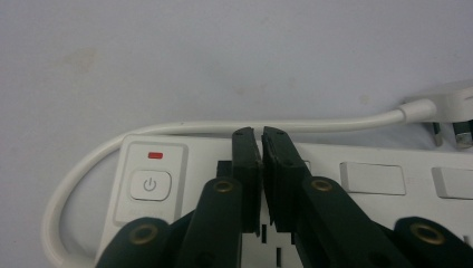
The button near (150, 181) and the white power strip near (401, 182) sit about 11.6 cm from each other.
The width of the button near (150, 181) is 1.8 cm.
